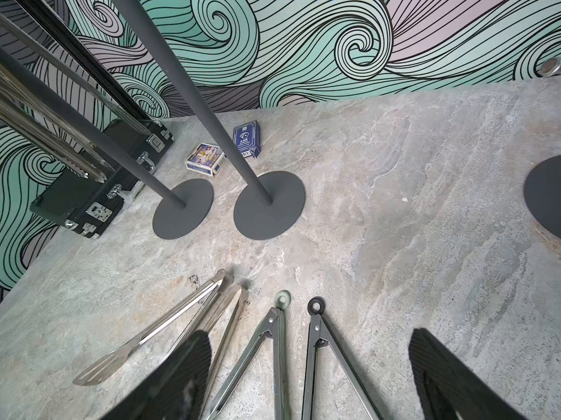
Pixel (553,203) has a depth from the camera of 275 mm.
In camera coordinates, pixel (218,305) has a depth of 362 mm.
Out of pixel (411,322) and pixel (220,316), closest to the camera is pixel (411,322).
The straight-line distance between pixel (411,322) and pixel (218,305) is 263 mm.
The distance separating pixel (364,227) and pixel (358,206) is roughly 39 mm.
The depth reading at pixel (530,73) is 376 mm.
